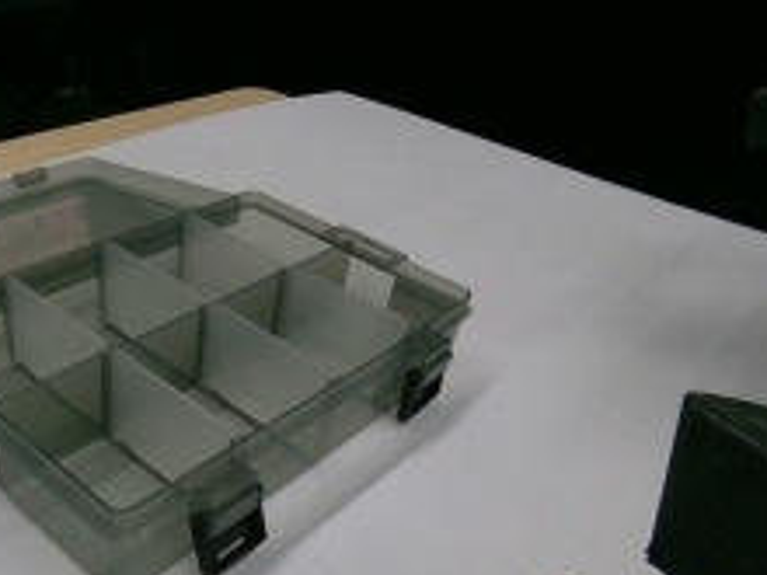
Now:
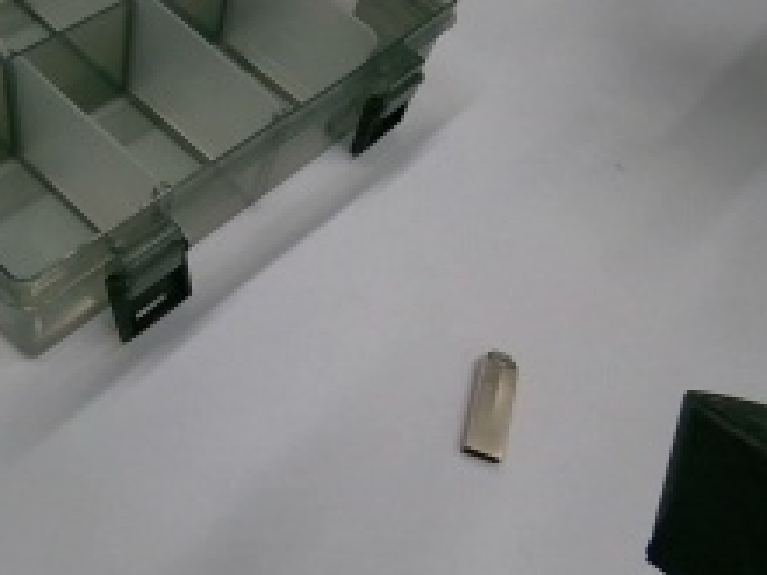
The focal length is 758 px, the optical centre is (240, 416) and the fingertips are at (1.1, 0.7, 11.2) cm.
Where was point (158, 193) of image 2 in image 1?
[235, 441]
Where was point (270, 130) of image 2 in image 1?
[327, 392]
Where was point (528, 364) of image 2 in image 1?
out of view
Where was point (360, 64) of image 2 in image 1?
[397, 342]
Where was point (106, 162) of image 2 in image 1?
[189, 421]
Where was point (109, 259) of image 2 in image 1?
[193, 499]
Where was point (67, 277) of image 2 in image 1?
[159, 510]
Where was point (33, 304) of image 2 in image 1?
[130, 535]
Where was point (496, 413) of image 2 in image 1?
out of view
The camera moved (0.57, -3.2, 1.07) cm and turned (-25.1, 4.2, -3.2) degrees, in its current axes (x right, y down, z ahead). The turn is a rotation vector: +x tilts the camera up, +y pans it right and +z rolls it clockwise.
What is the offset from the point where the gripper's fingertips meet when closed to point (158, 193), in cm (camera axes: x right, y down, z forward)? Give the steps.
Same point in image 1: (235, 441)
Lens distortion: small
Without the rotation = (235, 441) rotated by (25.1, -4.2, 3.2) degrees = (184, 88)
Disparity in y = 88 - 193 = -105 px
Pixels from centre = 88 - 416 = -328 px
Depth = (focal length * move down - pixels from centre * move ahead) / disparity = (758 * (-3.2) - (-328) * 1.07) / (-105) = (-2425.6 - (-350.96)) / (-105) = -2074.64 / (-105) = 19.8 cm
Right of the camera = (x - centre x) * depth / focal length = (158 - 240) * 19.8 / 758 = -2.1 cm
Down from the camera = (y - centre y) * depth / focal length = (193 - 416) * 19.8 / 758 = -5.8 cm
Offset = (right, down, depth) - fingertips = (-2.1, -5.8, 19.8) - (1.1, 0.7, 11.2) = (-3.2, -6.5, 8.6) cm
Between the fingers? no
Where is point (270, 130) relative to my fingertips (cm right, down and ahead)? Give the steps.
Same point in image 1: (327, 392)
Lens distortion: small
Without the rotation = (327, 392) rotated by (25.1, -4.2, 3.2) degrees = (289, 37)
Disparity in y = 37 - 130 = -93 px
Pixels from centre = 37 - 416 = -379 px
Depth = (focal length * move down - pixels from centre * move ahead) / disparity = (758 * (-3.2) - (-379) * 1.07) / (-93) = (-2425.6 - (-405.53)) / (-93) = -2020.07 / (-93) = 21.7 cm
Right of the camera = (x - centre x) * depth / focal length = (270 - 240) * 21.7 / 758 = 0.9 cm
Down from the camera = (y - centre y) * depth / focal length = (130 - 416) * 21.7 / 758 = -8.2 cm
Offset = (right, down, depth) - fingertips = (0.9, -8.2, 21.7) - (1.1, 0.7, 11.2) = (-0.2, -8.9, 10.5) cm
Between the fingers? no
